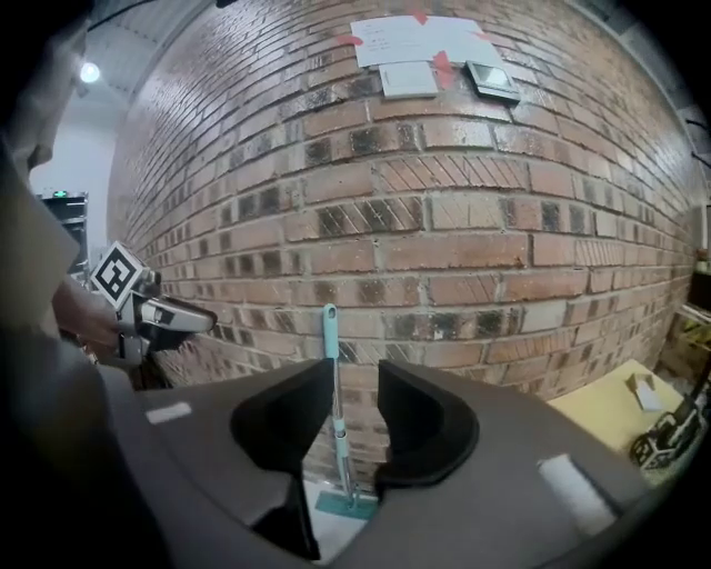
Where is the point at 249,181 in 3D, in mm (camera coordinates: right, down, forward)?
(-218, -197, 280)

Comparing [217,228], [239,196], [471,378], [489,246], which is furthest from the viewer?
[217,228]

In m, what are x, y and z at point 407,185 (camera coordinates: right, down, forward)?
(0.075, -0.138, 0.224)

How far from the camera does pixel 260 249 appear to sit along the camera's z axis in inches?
12.00

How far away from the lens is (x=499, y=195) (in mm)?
193

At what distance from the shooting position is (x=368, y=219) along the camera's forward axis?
9.76 inches

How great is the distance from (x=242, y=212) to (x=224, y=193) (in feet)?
0.273

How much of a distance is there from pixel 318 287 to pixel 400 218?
17.8cm

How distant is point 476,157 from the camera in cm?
18.8

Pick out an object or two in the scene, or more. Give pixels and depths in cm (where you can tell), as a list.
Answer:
- floor (334, 532)
- brick wall (500, 223): 20.2 cm

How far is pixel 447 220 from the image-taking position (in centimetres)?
22.2

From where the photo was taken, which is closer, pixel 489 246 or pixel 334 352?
pixel 489 246

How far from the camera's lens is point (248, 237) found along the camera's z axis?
306 millimetres

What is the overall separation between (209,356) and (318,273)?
1.829 ft

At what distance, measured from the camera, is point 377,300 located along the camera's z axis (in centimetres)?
27.3

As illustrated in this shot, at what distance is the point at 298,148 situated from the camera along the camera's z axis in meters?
0.246

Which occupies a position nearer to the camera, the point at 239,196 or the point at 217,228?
the point at 239,196

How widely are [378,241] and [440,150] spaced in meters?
0.172
